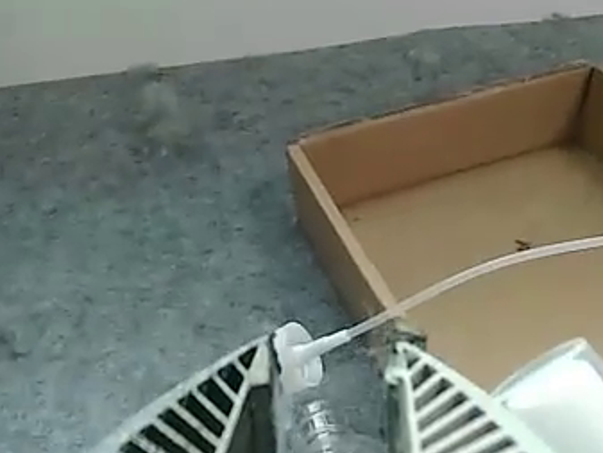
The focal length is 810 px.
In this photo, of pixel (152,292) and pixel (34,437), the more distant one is pixel (152,292).
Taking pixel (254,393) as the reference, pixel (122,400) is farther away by 7.0 inches.
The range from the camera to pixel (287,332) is 10.7 inches.
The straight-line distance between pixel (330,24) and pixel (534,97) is 5.7 inches.
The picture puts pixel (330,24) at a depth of 18.4 inches.
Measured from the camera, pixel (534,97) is 14.5 inches away.
